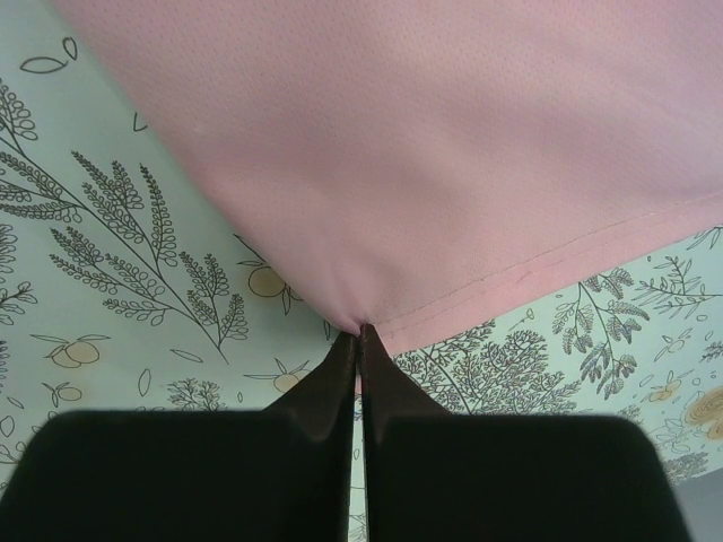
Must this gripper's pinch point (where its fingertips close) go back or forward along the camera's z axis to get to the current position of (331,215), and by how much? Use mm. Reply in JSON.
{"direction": "back", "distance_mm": 29}

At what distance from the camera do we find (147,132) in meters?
0.098

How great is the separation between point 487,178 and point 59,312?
0.409 feet

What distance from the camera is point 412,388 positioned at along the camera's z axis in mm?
91

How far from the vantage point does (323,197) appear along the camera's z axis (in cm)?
11.6

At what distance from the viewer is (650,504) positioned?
3.0 centimetres

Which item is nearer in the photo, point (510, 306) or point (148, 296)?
point (148, 296)

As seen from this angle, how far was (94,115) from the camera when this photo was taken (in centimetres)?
9.4

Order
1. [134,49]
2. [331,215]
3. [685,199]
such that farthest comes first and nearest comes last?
[685,199]
[331,215]
[134,49]

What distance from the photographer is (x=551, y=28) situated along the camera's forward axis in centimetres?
10.1

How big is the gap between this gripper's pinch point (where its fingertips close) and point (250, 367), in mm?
39

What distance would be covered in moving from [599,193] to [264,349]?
117 millimetres

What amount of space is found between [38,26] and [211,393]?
0.115m

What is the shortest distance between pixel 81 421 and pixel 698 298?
0.218 meters

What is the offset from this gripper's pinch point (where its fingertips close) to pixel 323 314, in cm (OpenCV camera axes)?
(-1.1, -0.7, -0.7)

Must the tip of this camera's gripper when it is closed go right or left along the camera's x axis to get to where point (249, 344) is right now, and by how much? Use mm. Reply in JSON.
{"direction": "left", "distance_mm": 35}

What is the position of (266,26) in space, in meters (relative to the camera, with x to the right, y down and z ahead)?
(-0.019, -0.051, 0.089)

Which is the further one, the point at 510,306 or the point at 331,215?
the point at 510,306

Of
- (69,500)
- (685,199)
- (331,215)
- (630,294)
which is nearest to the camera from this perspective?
(69,500)

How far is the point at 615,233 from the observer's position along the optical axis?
146 mm

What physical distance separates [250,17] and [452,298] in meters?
0.100

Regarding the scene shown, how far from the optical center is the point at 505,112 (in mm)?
111

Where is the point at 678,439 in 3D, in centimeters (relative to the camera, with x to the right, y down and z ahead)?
(19.5, 10.1, 27.0)

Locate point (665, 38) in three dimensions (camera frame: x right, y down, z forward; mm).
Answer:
(75, -59, 108)

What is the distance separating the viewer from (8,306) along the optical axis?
0.118m

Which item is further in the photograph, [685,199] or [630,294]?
[630,294]

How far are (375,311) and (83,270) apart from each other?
0.276ft
